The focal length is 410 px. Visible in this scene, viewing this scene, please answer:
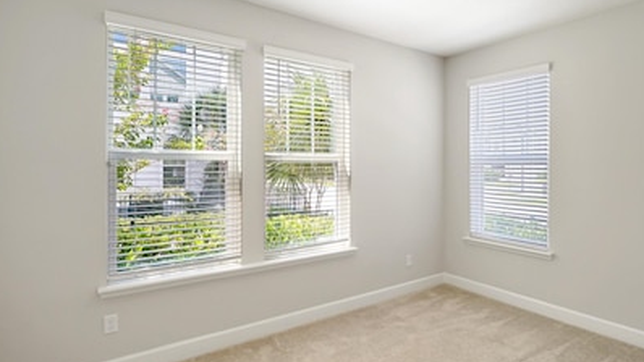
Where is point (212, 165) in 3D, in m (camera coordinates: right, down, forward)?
(-0.77, -0.12, 3.10)

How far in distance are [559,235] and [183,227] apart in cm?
300

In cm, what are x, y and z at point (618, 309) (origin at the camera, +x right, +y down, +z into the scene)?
(227, 98, 299)

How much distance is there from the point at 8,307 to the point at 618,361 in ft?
12.2

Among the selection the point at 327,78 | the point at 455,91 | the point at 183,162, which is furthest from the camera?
the point at 455,91

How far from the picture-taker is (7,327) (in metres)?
2.49

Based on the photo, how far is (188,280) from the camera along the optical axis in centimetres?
297

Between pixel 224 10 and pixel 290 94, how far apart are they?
0.80 m

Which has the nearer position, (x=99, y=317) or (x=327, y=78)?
(x=99, y=317)

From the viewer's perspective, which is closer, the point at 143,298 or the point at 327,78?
the point at 143,298

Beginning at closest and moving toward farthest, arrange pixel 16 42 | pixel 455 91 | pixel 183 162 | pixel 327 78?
pixel 16 42 → pixel 183 162 → pixel 327 78 → pixel 455 91

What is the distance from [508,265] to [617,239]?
1.02m

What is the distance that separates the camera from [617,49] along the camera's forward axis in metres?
2.90

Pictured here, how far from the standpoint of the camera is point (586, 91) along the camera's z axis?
312 centimetres

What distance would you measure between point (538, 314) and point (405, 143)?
6.48ft

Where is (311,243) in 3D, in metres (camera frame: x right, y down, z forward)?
(-0.07, 0.52, 3.63)

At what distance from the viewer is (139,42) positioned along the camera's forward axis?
278cm

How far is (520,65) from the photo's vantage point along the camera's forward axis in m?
3.60

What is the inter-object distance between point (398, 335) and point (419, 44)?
2721 mm

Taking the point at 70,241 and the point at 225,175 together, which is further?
the point at 225,175

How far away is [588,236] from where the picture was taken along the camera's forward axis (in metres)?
3.17

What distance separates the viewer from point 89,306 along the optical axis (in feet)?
8.84

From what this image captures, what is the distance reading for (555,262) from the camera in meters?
3.41
